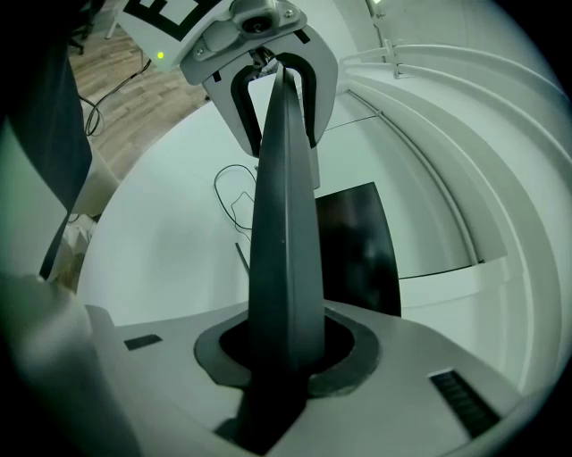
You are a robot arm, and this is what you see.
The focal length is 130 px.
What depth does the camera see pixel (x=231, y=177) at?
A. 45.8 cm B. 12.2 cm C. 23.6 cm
A. 45.8 cm
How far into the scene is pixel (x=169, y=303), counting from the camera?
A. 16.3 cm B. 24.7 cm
B. 24.7 cm
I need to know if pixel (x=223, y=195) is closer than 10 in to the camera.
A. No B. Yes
A. No
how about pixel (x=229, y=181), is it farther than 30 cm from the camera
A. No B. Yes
B. Yes
